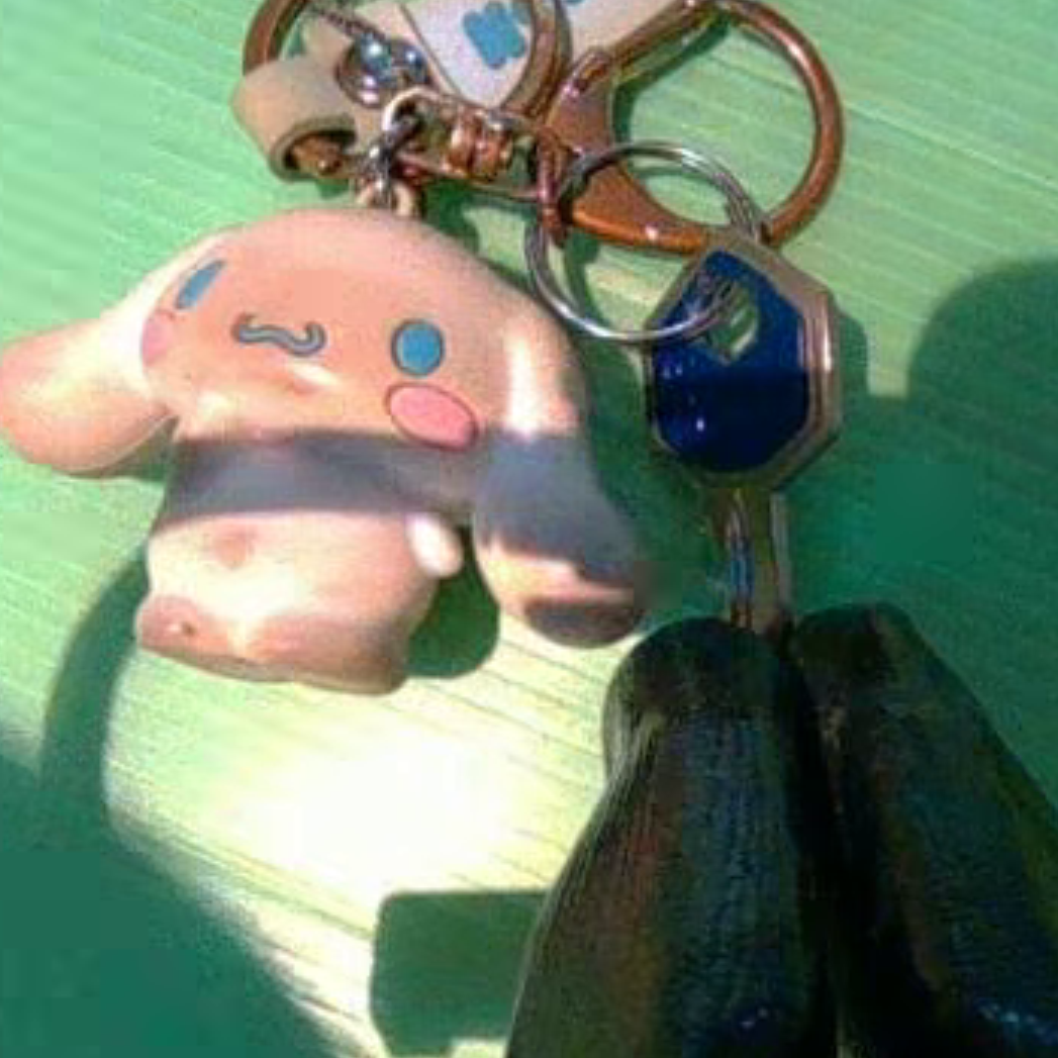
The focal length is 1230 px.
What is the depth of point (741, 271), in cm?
10.4
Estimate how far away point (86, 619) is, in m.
0.118
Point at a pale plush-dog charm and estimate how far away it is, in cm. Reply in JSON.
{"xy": [319, 444], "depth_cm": 10.5}
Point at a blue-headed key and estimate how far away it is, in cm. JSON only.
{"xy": [738, 380], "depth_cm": 10.3}
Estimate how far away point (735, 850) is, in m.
0.067
